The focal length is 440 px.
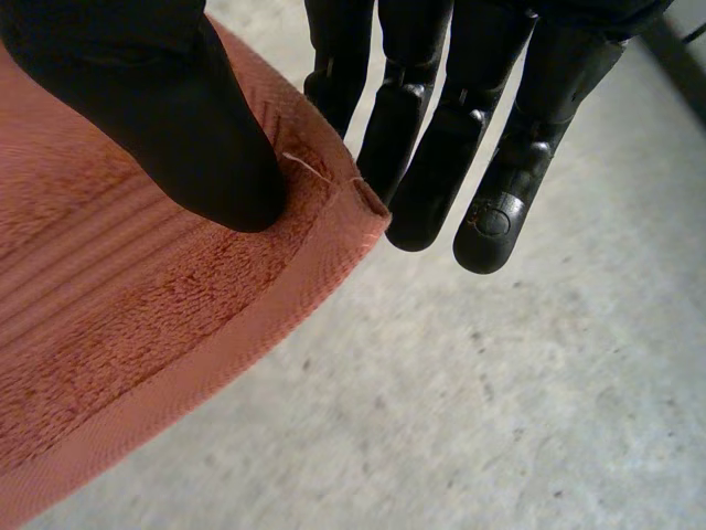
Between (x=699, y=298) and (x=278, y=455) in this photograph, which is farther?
(x=699, y=298)

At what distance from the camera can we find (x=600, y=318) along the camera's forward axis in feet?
1.929

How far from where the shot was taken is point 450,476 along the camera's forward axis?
463 mm

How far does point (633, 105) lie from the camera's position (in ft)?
2.416

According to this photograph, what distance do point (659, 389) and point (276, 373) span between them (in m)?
0.507

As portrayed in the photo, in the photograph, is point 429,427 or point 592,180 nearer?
point 429,427

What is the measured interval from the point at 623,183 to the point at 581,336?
0.273 m

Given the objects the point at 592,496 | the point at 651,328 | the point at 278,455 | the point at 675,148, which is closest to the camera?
the point at 278,455

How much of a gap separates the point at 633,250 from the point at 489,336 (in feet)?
0.961

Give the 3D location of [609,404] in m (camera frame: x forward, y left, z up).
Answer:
(0.549, -0.331, -0.182)

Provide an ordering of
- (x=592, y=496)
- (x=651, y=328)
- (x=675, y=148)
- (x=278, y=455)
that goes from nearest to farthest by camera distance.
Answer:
(x=278, y=455) → (x=592, y=496) → (x=651, y=328) → (x=675, y=148)

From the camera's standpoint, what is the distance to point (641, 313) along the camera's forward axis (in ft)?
1.991

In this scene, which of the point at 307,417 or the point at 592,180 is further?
the point at 592,180

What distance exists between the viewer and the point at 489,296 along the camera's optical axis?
1.809 ft

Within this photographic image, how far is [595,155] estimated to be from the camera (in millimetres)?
682

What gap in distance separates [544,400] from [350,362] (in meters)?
0.250

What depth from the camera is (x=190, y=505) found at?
15.49 inches

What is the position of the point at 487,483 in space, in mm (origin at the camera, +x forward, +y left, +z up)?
(472, -151, -243)

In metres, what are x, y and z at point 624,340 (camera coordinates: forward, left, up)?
(0.586, -0.375, -0.108)

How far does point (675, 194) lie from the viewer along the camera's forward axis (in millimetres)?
694

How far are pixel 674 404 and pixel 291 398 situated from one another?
51.0 cm

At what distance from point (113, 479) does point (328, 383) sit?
0.213 meters

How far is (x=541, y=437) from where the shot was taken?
50.8cm
